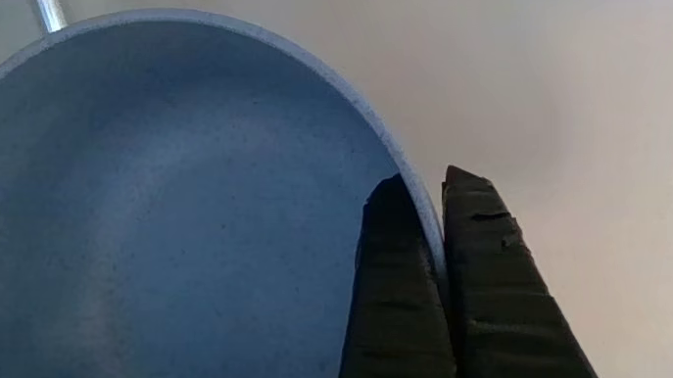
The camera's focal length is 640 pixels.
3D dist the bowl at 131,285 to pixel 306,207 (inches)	2.1
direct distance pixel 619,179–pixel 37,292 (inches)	7.5
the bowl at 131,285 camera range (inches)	6.8
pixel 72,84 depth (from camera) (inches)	5.7
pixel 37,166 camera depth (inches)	6.2
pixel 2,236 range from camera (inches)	6.2
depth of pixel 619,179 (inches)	8.9
